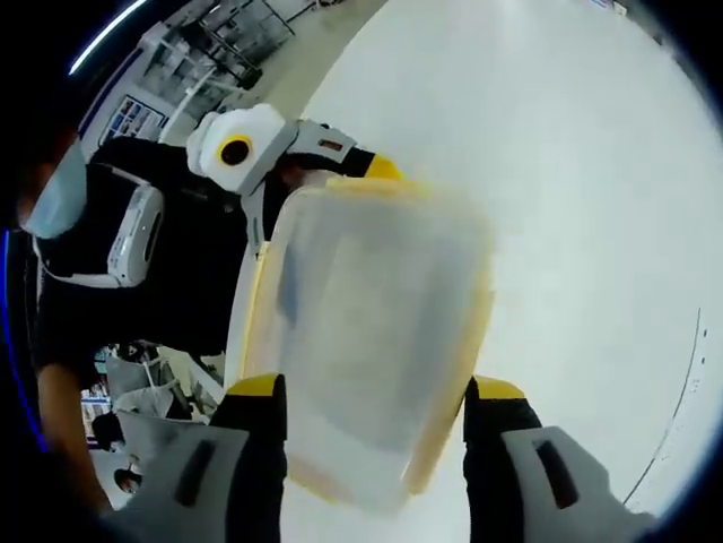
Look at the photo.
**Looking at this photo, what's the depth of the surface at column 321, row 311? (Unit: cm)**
21.6 cm

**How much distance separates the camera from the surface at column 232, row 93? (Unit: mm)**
1737 mm

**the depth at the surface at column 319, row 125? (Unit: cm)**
16.7 cm

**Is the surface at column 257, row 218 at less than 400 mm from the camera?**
yes

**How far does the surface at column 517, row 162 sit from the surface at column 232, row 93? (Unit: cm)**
304.4 cm

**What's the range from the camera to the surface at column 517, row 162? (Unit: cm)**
16.6 cm

